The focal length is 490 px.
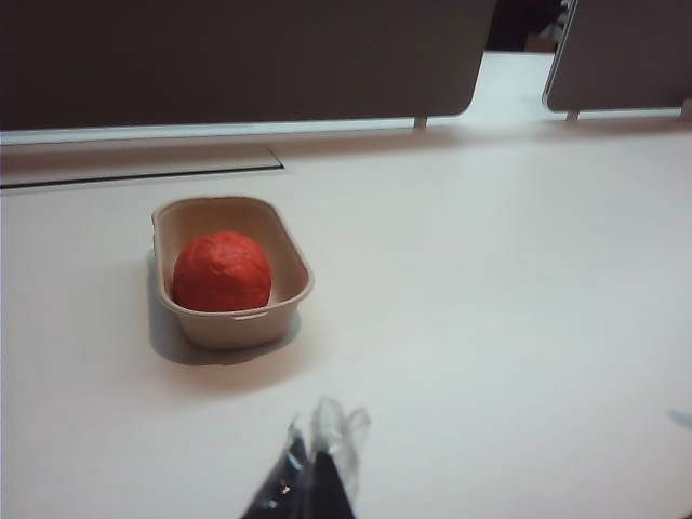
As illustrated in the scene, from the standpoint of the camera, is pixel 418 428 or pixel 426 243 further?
pixel 426 243

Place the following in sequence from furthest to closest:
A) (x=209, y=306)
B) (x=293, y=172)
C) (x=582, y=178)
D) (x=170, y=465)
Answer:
(x=582, y=178)
(x=293, y=172)
(x=209, y=306)
(x=170, y=465)

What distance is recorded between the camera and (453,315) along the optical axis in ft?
1.461

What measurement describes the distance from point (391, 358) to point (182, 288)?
0.168 metres

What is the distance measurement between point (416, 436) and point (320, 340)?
0.112 meters

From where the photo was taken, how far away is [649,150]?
0.965m

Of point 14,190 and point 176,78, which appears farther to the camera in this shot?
point 176,78

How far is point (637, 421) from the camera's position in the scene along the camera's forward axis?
362 millimetres

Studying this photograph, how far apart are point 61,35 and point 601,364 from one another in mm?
695

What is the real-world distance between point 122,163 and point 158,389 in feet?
1.337

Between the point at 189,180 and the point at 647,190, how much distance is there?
2.252 ft

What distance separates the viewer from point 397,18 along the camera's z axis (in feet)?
2.546

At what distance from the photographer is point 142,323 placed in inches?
15.49

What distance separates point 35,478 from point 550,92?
1.079m

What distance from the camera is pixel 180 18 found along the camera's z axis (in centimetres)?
64.5

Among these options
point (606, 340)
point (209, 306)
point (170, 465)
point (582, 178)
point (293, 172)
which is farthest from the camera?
point (582, 178)

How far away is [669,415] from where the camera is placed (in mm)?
370

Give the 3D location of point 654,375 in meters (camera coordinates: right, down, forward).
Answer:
(0.247, 0.095, 0.406)

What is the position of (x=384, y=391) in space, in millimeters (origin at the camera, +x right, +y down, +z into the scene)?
(21, 96, 359)

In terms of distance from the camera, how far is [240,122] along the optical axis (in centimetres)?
76.3

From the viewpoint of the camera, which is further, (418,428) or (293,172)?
(293,172)

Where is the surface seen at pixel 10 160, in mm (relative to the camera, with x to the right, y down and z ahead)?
(-431, -125, 615)

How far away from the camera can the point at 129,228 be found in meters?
0.512
